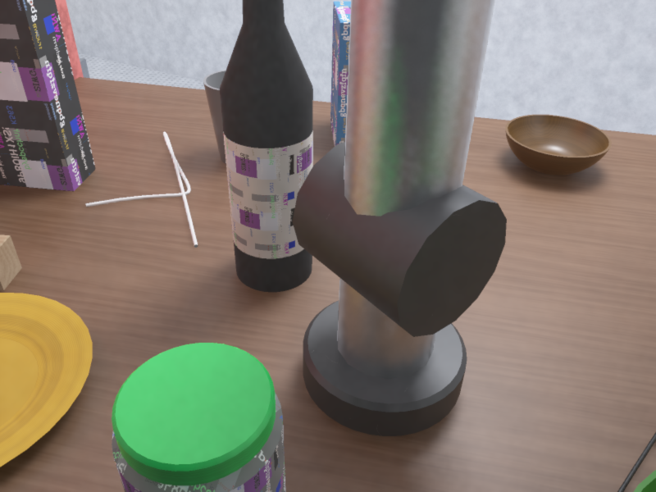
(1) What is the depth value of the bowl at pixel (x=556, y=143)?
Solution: 802mm
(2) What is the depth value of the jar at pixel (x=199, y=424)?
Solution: 266mm
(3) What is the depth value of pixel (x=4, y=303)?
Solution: 508mm
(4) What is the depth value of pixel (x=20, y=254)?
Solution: 590mm
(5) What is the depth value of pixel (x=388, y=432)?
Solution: 414mm
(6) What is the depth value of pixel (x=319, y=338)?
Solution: 452mm
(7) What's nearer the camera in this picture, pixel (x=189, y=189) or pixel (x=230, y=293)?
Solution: pixel (x=230, y=293)
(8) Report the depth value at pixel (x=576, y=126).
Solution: 791mm
